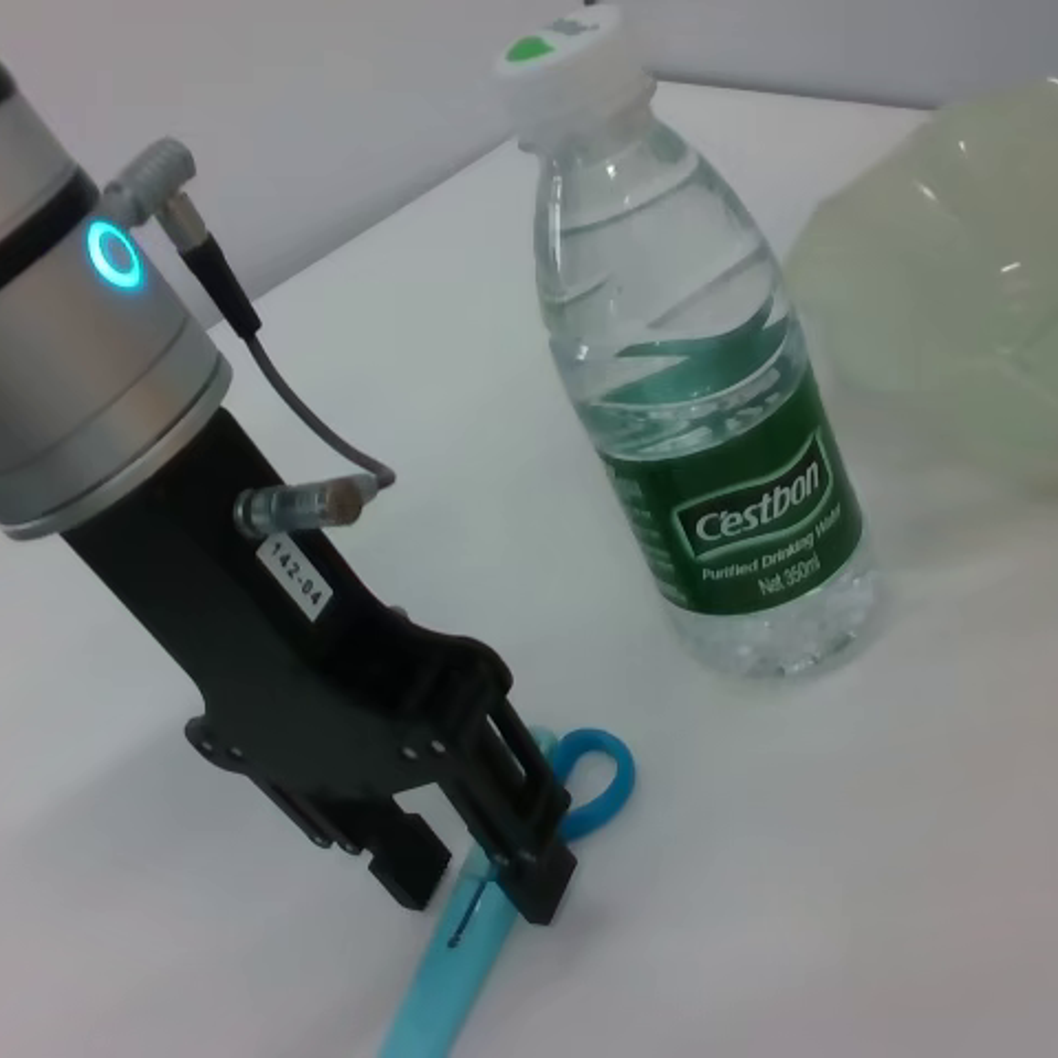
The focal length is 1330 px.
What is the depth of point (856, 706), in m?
0.352
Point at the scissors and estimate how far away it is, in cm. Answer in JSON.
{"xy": [477, 920], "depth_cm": 33.9}
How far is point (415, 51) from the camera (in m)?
0.807
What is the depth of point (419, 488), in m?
0.544
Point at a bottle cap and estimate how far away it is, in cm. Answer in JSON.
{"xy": [569, 71], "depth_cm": 28.5}
